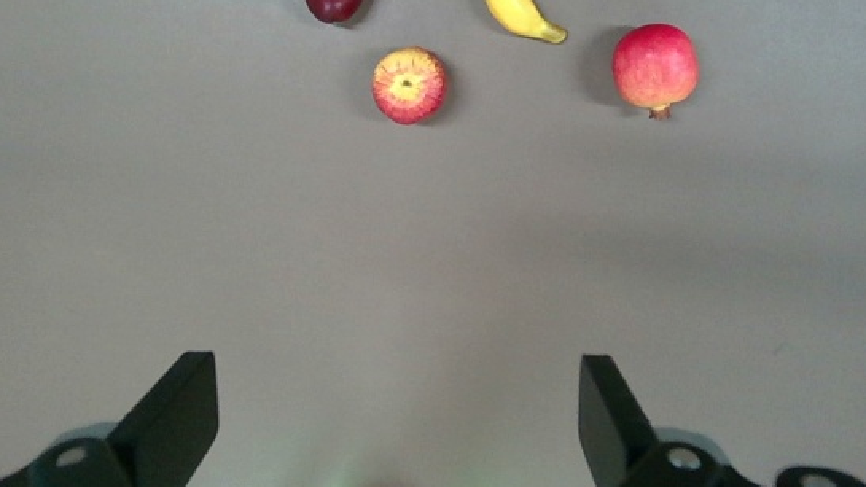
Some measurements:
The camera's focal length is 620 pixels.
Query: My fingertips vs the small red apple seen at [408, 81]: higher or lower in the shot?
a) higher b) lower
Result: b
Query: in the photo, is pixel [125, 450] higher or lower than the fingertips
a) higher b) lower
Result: b
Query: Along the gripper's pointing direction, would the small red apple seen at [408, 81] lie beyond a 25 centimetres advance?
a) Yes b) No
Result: a
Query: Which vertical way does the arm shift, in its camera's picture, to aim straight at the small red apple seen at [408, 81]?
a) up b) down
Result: a
